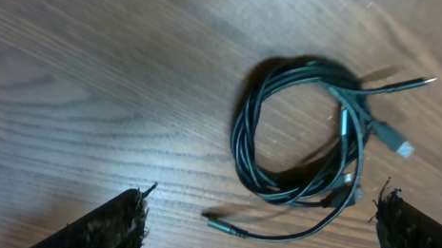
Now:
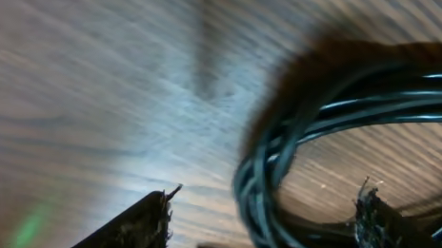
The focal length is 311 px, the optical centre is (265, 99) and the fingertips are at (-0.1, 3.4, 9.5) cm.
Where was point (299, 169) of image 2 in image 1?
[260, 130]
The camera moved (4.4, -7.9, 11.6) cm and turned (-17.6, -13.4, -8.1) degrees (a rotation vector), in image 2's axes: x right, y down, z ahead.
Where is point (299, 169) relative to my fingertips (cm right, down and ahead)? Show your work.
Same point in image 1: (260, 130)
Lens distortion: small
Without the rotation = (260, 130) rotated by (17.6, 13.4, 8.1) degrees = (337, 37)
Parallax in y = 37 - 169 = -132 px
Pixels from centre = 37 - 99 = -62 px
Depth = (focal length * move down - pixels from centre * move ahead) / parallax = (311 * (-7.9) - (-62) * 11.6) / (-132) = (-2456.9 - (-719.2)) / (-132) = -1737.7 / (-132) = 13.2 cm
Right of the camera = (x - centre x) * depth / focal length = (299 - 265) * 13.2 / 311 = 1.4 cm
Down from the camera = (y - centre y) * depth / focal length = (169 - 99) * 13.2 / 311 = 3.0 cm
Offset = (right, down, depth) - fingertips = (1.4, 3.0, 13.2) - (-0.1, 3.4, 9.5) = (1.5, -0.4, 3.7) cm
Between the fingers? no
